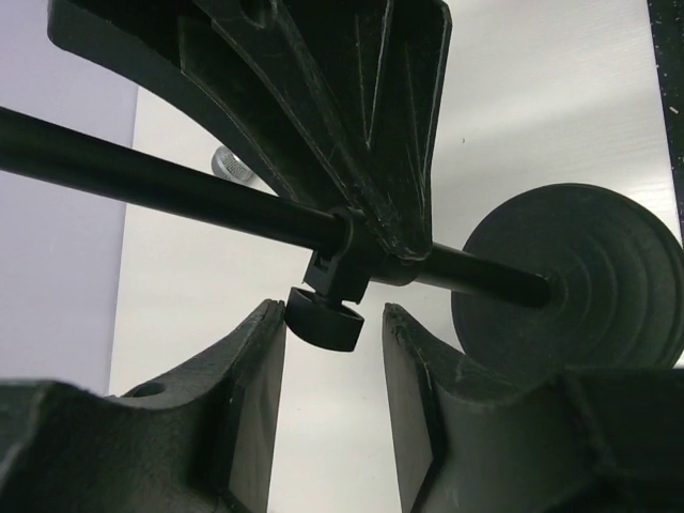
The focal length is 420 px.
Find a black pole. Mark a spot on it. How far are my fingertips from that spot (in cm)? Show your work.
Where the fingertips would meet: at (333, 310), depth ≈ 14.9 cm
Black pole: at (41, 150), depth ≈ 8.2 cm
Forward = object depth - fingertip depth = 8.2 - 14.9 = -6.7 cm
Right of the fingertips ≈ -5.6 cm
Down from the fingertips ≈ -4.0 cm
Distance = sqrt(forward^2 + right^2 + down^2) = sqrt((-6.7)^2 + (-5.6)^2 + (-4.0)^2) = 9.6 cm
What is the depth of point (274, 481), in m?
0.443
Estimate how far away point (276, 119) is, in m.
0.135
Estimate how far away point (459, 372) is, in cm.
8.4
